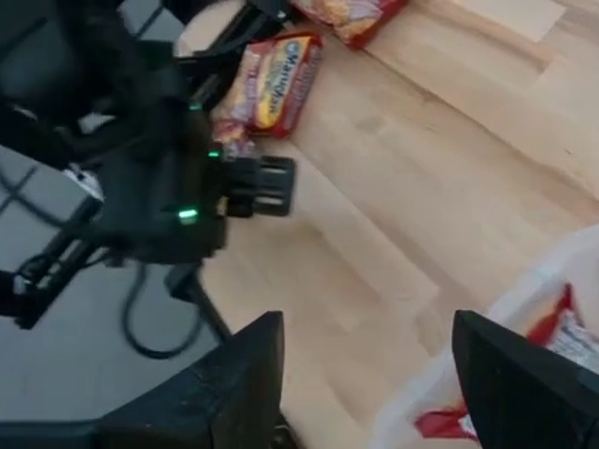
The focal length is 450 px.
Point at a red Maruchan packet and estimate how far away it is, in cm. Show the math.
Pixel: (262, 103)
Edges: (238, 148), (298, 33)
Size in the image = √((298 - 238)² + (148 - 33)²) = 130 px
Real size ≈ 15.3 cm
Depth = focal length · real size / size in the image = 450 · 15.3 / 130 = 53.0 cm
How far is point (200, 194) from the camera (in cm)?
30.6
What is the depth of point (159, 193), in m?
0.28
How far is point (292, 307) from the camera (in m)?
0.47
